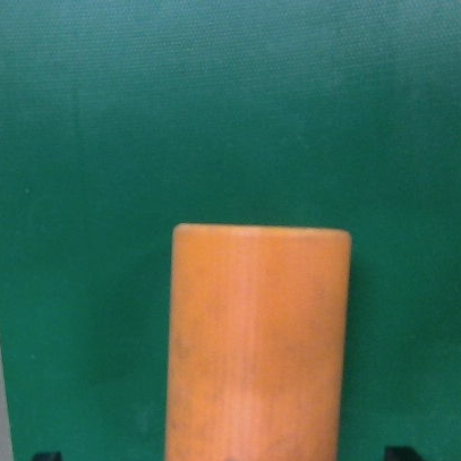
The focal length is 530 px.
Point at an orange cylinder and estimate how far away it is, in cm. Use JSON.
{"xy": [258, 291], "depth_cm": 12.4}
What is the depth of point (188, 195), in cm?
15.6
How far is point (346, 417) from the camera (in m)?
0.158
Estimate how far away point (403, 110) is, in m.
0.148
